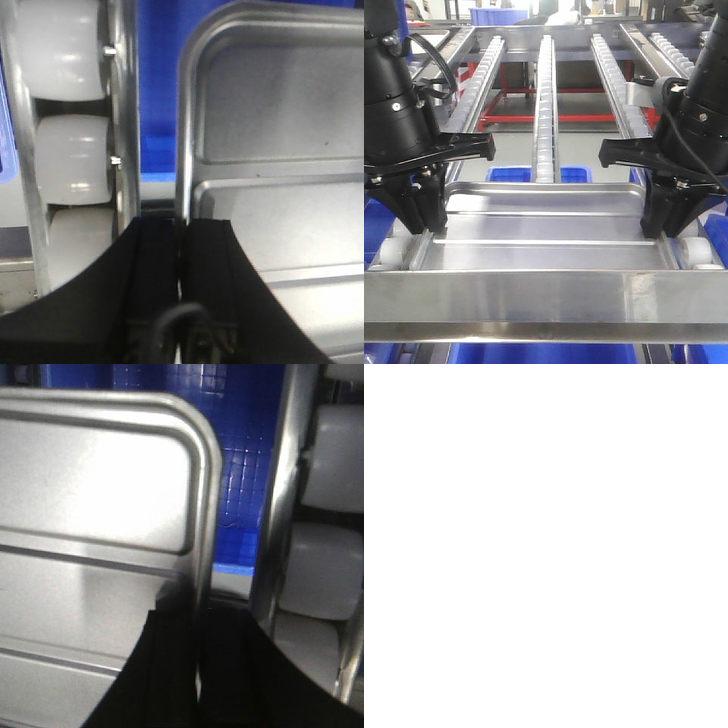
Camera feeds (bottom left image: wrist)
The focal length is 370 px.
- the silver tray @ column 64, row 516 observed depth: 11 cm
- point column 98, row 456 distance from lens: 10 cm
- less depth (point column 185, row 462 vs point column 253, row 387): point column 185, row 462
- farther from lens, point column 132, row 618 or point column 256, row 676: point column 132, row 618
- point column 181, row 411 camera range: 9 cm
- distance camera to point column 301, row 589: 12 cm
